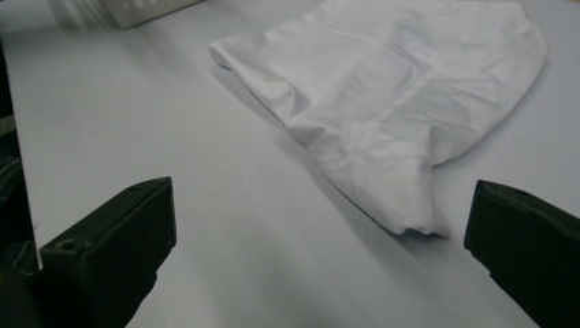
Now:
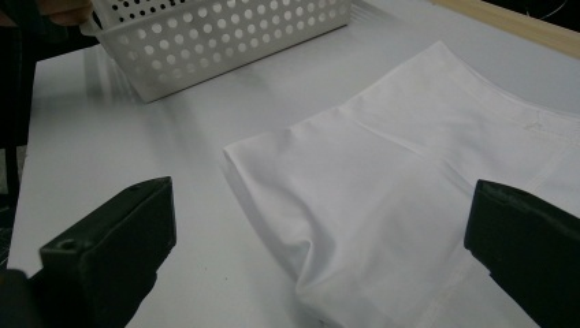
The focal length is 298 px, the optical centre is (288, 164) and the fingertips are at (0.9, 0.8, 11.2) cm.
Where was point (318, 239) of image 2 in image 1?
[297, 93]
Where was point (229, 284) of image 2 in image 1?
[228, 138]
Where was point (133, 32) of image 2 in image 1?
out of view
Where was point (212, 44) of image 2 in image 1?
out of view
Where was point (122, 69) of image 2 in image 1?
[101, 3]
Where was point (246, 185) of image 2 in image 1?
[232, 65]
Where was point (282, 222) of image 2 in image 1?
[266, 84]
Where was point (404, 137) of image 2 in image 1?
[358, 31]
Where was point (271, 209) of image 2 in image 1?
[256, 78]
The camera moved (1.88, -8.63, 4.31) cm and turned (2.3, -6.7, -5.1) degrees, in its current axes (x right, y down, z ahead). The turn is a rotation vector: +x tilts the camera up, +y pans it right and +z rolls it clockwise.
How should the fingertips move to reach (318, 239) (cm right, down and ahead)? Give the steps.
Match in image 1: (297, 93)
Lens distortion: small
Without the rotation = (297, 93) rotated by (-2.3, 6.7, 5.1) degrees = (338, 107)
Parallax in y = 107 - 239 = -132 px
Pixels from centre = 107 - 164 = -57 px
Depth = (focal length × move down - pixels from centre × move ahead) / parallax = (298 × (-8.63) - (-57) × 4.31) / (-132) = (-2571.74 - (-245.67)) / (-132) = -2326.07 / (-132) = 17.6 cm
Right of the camera = (x - centre x) × depth / focal length = (318 - 288) × 17.6 / 298 = 1.8 cm
Down from the camera = (y - centre y) × depth / focal length = (239 - 164) × 17.6 / 298 = 4.4 cm
From the fingertips = (right, down, depth) - fingertips = (1.8, 4.4, 17.6) - (0.9, 0.8, 11.2) = (0.9, 3.6, 6.4) cm
If I closed now, would that point be between the fingertips? no
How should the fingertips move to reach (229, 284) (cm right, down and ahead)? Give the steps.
Match in image 1: (228, 138)
Lens distortion: small
Without the rotation = (228, 138) rotated by (-2.3, 6.7, 5.1) degrees = (266, 147)
Parallax in y = 147 - 284 = -137 px
Pixels from centre = 147 - 164 = -17 px
Depth = (focal length × move down - pixels from centre × move ahead) / parallax = (298 × (-8.63) - (-17) × 4.31) / (-137) = (-2571.74 - (-73.27)) / (-137) = -2498.47 / (-137) = 18.2 cm
Right of the camera = (x - centre x) × depth / focal length = (229 - 288) × 18.2 / 298 = -3.6 cm
Down from the camera = (y - centre y) × depth / focal length = (284 - 164) × 18.2 / 298 = 7.3 cm
From the fingertips = (right, down, depth) - fingertips = (-3.6, 7.3, 18.2) - (0.9, 0.8, 11.2) = (-4.5, 6.5, 7.0) cm
If I closed now, would that point be between the fingertips? no
